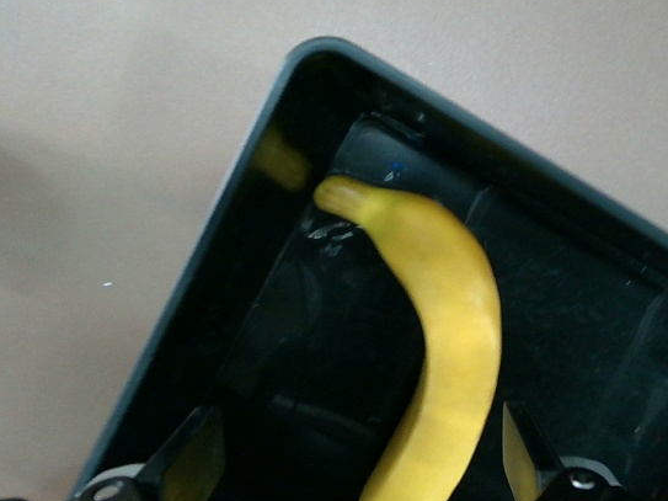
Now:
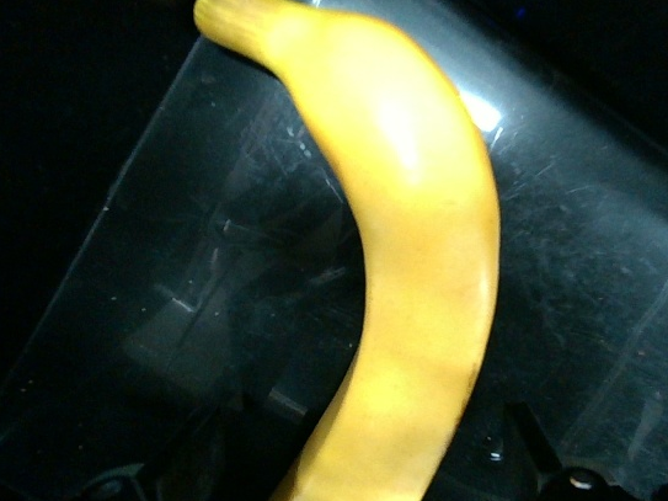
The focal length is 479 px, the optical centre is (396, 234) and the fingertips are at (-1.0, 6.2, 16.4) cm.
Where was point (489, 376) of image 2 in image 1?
[500, 393]
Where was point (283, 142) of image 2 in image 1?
[364, 258]
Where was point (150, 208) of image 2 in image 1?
[282, 304]
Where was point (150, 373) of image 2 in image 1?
[283, 406]
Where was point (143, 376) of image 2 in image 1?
[280, 411]
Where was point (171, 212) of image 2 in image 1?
[295, 306]
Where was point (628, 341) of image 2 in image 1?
[587, 364]
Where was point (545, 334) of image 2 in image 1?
[535, 363]
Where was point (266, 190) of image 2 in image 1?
[354, 287]
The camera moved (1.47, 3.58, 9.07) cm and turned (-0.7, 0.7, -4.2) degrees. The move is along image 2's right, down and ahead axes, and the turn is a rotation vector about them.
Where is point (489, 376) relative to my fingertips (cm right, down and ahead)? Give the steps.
Same point in image 1: (500, 393)
Lens distortion: small, but the point shifts too little to triangulate reliably
Depth by eye: about 15.9 cm
Right of the camera = (x - centre x) * depth / focal length = (489 - 396) * 15.9 / 479 = 3.1 cm
Down from the camera = (y - centre y) * depth / focal length = (376 - 234) * 15.9 / 479 = 4.7 cm
Offset = (right, down, depth) - fingertips = (3.1, 4.7, 15.9) - (-1.0, 6.2, 16.4) = (4.1, -1.5, -0.5) cm
Between the fingers? maybe
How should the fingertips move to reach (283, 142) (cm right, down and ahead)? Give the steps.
Same point in image 1: (364, 258)
Lens distortion: small
Corrected for the turn = (364, 258) rotated by (0.7, -0.7, 4.2) degrees = (357, 250)
Disparity in y = 250 - 142 = 108 px
Pixels from centre = 250 - 234 = 16 px
Depth = (focal length * move down - pixels from centre * move ahead) / disparity = (479 * 3.58 - 16 * 9.07) / 108 = (1714.82 - 145.12) / 108 = 1569.7 / 108 = 14.5 cm
Right of the camera = (x - centre x) * depth / focal length = (283 - 396) * 14.5 / 479 = -3.4 cm
Down from the camera = (y - centre y) * depth / focal length = (142 - 234) * 14.5 / 479 = -2.8 cm
Offset = (right, down, depth) - fingertips = (-3.4, -2.8, 14.5) - (-1.0, 6.2, 16.4) = (-2.4, -9.0, -1.9) cm
Between the fingers? no
